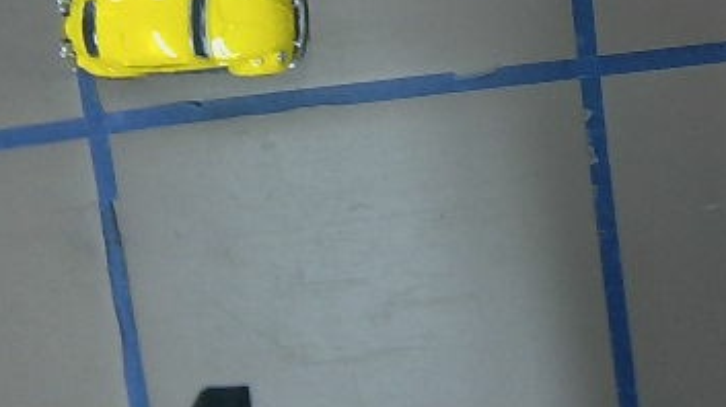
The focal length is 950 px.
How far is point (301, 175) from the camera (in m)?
0.466
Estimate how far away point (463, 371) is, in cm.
47.2
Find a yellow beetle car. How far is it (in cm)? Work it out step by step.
Position in the image: (130, 25)
Opposite edges: (65, 26), (305, 22)
Apparent span = √((305 - 65)² + (26 - 22)²) = 240 px
Real span ≈ 10.9 cm
Distance = focal length × real span / apparent span = 950 × 10.9 / 240 = 43.1 cm
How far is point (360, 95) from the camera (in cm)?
46.1
